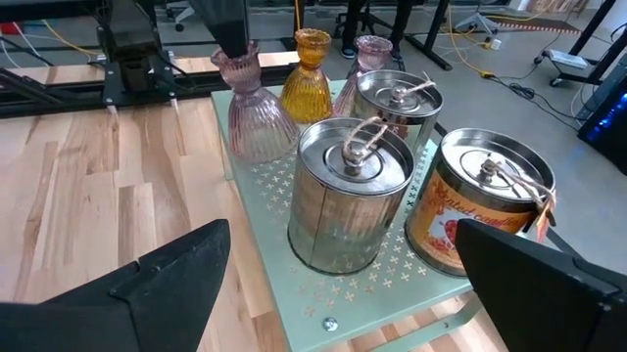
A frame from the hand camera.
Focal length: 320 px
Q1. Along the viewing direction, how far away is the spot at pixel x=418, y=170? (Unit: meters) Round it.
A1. approx. 0.33 meters

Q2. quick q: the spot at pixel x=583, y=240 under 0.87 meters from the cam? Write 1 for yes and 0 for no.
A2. 0

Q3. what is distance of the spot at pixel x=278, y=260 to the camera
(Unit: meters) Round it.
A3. approx. 0.24 meters

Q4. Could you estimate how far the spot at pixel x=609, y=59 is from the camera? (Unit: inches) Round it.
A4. approx. 101 inches

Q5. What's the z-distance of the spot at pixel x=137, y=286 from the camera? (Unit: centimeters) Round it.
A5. approx. 6 centimeters

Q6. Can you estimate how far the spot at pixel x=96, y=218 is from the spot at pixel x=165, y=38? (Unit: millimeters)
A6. approx. 2735 millimeters

